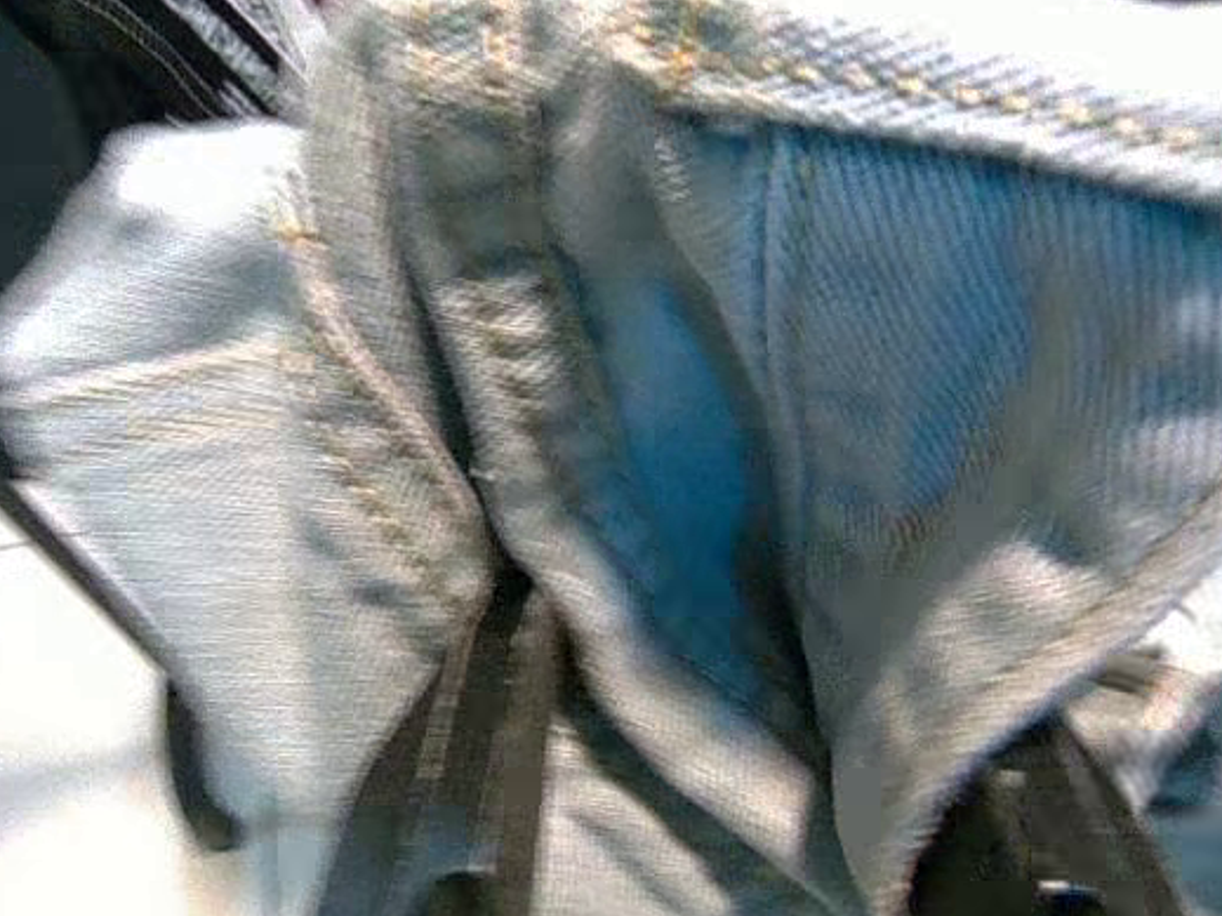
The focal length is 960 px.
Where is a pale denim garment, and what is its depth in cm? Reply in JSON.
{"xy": [877, 342], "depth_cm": 7.7}
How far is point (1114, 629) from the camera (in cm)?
7.4
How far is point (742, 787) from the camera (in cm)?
10.4
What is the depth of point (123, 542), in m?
0.111
